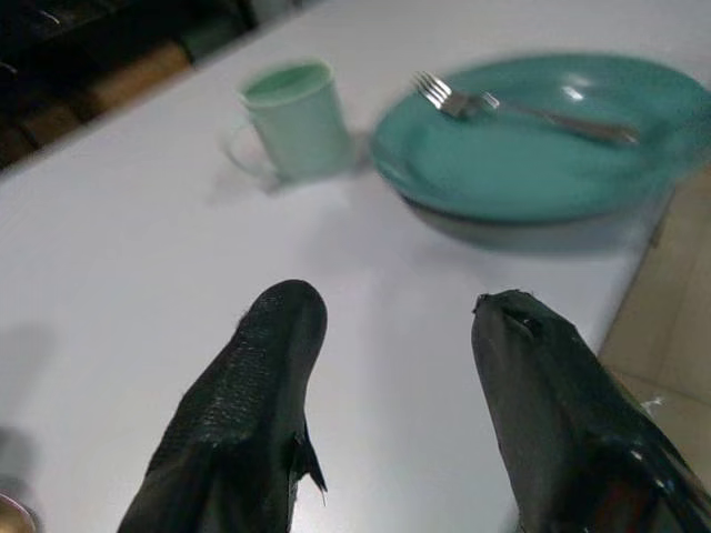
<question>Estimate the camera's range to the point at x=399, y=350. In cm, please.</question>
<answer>Somewhere near 23.9 cm.</answer>
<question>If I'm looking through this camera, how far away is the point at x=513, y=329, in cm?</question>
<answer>I'd say 7.9 cm.</answer>
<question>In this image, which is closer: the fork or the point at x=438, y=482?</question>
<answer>Closer: the point at x=438, y=482</answer>
